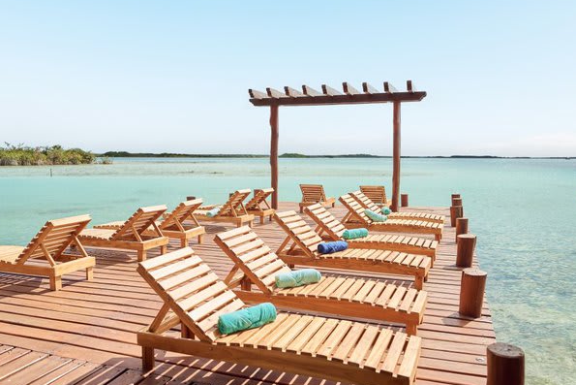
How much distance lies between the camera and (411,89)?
13.1 meters

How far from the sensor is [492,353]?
268cm

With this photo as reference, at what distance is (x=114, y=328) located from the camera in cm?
475

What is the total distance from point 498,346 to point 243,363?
176cm

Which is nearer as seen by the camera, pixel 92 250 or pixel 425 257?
pixel 425 257

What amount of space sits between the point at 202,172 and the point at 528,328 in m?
70.3

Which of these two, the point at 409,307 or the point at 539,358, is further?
the point at 539,358

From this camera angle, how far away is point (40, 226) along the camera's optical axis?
20079 millimetres

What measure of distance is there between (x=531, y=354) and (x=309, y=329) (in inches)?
182

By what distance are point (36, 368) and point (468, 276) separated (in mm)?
4369

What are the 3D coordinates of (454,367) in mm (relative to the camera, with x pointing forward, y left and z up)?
(3907, -1431, -1497)

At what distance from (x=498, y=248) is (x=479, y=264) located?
3.59 metres

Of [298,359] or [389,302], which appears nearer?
[298,359]

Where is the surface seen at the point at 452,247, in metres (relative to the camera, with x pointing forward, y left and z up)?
(9.44, -3.40, -1.14)

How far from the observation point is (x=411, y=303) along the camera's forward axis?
4438 millimetres

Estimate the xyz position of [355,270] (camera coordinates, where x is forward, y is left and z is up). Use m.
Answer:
(6.30, -0.94, -1.07)

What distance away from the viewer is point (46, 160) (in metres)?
68.8

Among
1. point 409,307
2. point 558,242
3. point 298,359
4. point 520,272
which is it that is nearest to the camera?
point 298,359

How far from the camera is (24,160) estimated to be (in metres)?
66.6

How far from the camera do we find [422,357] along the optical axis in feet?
13.5

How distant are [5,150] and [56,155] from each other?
6.97 m

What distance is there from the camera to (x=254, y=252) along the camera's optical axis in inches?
208

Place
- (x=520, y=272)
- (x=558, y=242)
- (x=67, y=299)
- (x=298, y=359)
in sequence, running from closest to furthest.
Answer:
(x=298, y=359)
(x=67, y=299)
(x=520, y=272)
(x=558, y=242)
